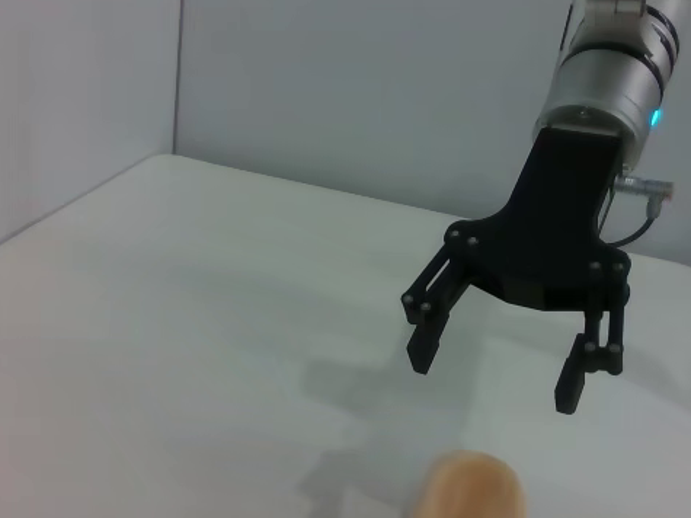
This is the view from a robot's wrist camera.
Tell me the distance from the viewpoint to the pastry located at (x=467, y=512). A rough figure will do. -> 45cm.
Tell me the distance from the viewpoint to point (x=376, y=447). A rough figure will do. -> 53cm.
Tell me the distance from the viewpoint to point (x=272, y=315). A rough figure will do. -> 66cm.
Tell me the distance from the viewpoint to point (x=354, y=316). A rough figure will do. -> 67cm.
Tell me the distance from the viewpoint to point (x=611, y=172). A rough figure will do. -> 42cm.
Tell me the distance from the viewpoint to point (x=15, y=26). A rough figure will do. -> 66cm.
